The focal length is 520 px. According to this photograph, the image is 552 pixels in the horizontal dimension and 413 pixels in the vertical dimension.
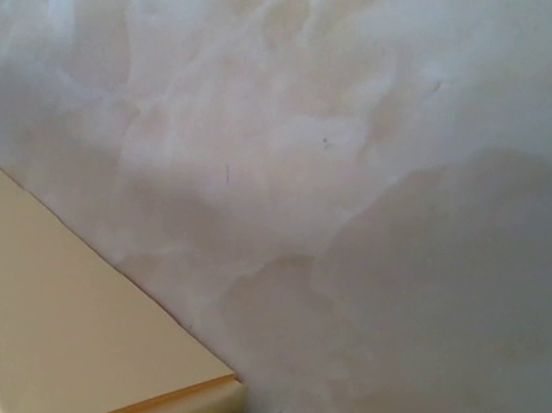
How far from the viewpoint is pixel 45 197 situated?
0.417ft

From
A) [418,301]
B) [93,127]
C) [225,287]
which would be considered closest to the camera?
[418,301]

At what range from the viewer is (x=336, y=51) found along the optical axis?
76mm

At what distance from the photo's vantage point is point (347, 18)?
75mm

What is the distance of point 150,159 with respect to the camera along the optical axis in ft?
0.334

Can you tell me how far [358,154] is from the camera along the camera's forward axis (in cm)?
7.5

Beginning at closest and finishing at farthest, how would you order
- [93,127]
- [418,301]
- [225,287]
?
[418,301], [225,287], [93,127]

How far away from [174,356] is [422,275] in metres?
0.044

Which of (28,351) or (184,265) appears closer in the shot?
(28,351)

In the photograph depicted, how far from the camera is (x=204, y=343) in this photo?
0.313 ft

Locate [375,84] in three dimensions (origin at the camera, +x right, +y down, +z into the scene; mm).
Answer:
(13, -17, 73)

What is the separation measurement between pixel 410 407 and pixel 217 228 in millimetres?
43

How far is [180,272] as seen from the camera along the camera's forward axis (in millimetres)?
98

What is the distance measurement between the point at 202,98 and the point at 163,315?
42 mm

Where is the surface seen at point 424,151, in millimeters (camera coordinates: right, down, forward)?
(19, -7, 69)

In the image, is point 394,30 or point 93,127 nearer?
point 394,30

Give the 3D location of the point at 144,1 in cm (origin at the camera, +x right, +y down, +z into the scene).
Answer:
(-2.5, -3.9, 10.0)

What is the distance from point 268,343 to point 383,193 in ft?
0.107

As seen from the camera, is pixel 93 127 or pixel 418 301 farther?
pixel 93 127

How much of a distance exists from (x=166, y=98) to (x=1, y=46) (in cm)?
7.0

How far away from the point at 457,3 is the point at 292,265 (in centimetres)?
4.2

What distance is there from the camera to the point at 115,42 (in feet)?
0.349

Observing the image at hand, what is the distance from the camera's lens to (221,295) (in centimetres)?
9.2
